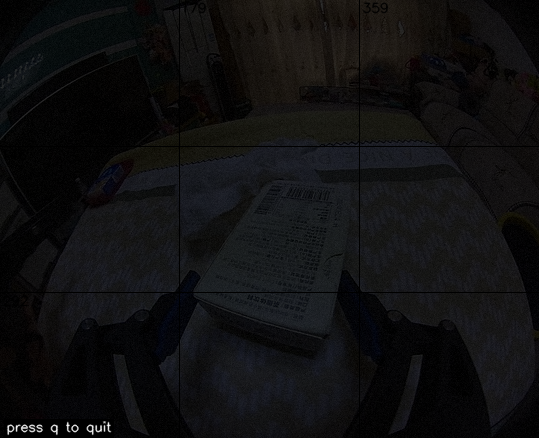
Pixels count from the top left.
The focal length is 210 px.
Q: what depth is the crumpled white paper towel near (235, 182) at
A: approximately 178 mm
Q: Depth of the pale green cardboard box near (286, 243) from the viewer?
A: approximately 118 mm
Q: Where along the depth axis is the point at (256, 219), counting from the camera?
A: approximately 139 mm
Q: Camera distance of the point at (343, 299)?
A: approximately 95 mm
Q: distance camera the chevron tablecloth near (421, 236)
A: approximately 149 mm
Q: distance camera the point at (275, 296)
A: approximately 93 mm
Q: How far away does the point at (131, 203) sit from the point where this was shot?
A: approximately 263 mm
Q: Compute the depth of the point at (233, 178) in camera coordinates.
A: approximately 181 mm
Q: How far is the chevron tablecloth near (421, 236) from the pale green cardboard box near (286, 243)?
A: approximately 132 mm
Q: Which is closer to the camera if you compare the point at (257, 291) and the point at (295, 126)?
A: the point at (257, 291)
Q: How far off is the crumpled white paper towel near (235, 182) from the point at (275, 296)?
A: approximately 114 mm
